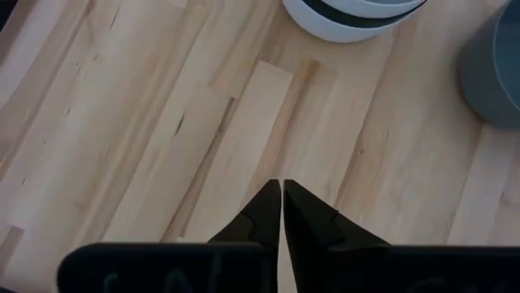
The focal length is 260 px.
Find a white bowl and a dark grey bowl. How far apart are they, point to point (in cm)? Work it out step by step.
White bowl: pixel (335, 32), depth ~ 25.2 cm
Dark grey bowl: pixel (490, 57), depth ~ 25.5 cm
Gap in the image plane ~ 15.5 cm
Depth gap = 25.5 - 25.2 = 0.3 cm
Total distance = sqrt(gap in the image plane**2 + depth gap**2) = sqrt(15.5**2 + 0.3**2) = 15.5 cm
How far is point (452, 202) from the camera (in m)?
0.296
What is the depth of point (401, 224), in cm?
28.7
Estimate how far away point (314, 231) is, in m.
0.066
